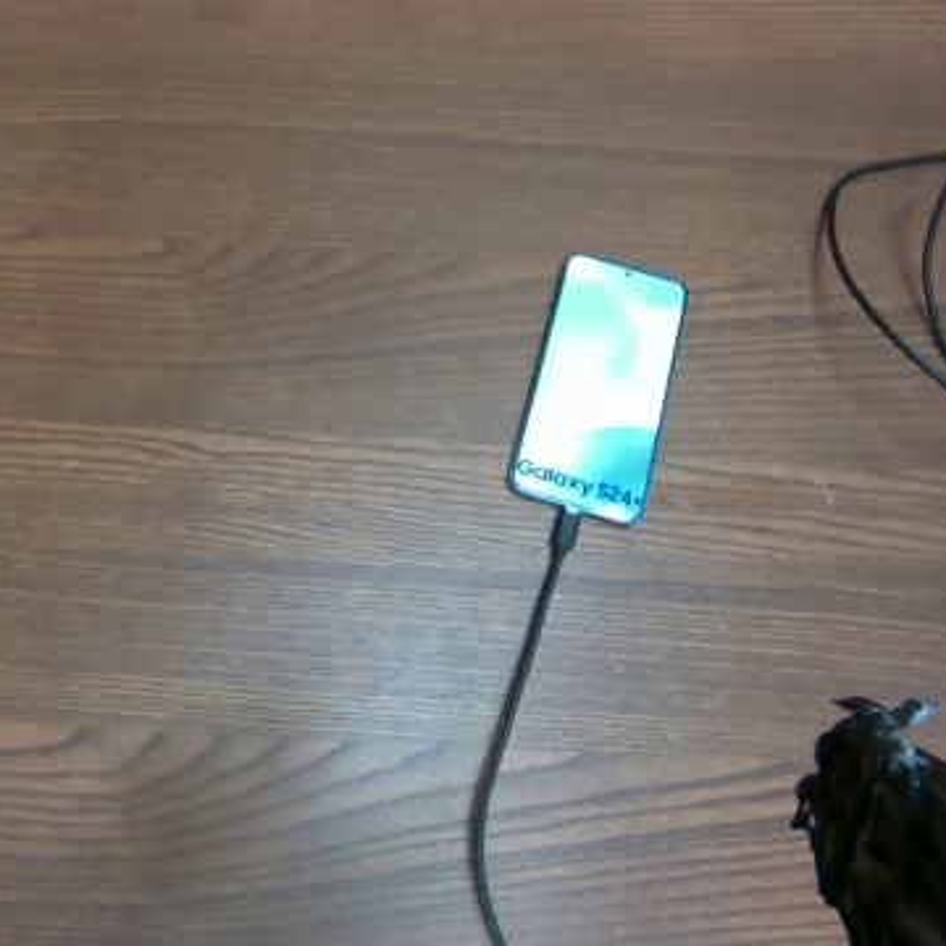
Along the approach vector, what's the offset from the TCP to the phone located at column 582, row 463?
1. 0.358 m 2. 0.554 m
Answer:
1.
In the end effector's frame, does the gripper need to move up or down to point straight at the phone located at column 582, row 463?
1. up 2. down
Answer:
2.
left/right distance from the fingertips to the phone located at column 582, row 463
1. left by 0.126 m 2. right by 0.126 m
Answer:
2.
